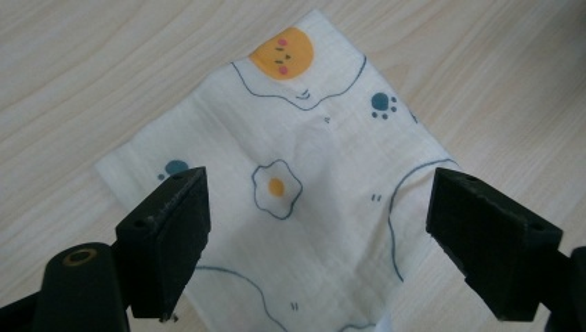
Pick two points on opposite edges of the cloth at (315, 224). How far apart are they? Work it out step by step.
Actual size ≈ 15.5 cm
Endpoints: (204, 81), (385, 314)
Size in pixels = √((385 - 204)² + (314 - 81)²) = 295 px
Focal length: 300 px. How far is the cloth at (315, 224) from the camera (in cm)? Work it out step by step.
Distance = focal length · actual size / size in pixels = 300 · 15.5 / 295 = 15.8 cm
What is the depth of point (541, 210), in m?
0.177
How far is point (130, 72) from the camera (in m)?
0.171
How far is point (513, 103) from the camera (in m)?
0.188
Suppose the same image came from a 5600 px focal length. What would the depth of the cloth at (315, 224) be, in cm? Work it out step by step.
Distance = focal length · actual size / size in pixels = 5600 · 15.5 / 295 = 294.2 cm
